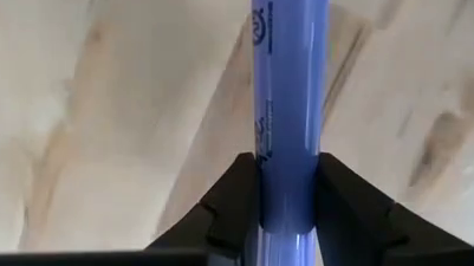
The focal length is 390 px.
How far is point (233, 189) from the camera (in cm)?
8.1
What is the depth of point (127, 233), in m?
0.153
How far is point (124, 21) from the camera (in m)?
0.130
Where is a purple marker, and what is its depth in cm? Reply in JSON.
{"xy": [289, 31], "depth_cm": 7.9}
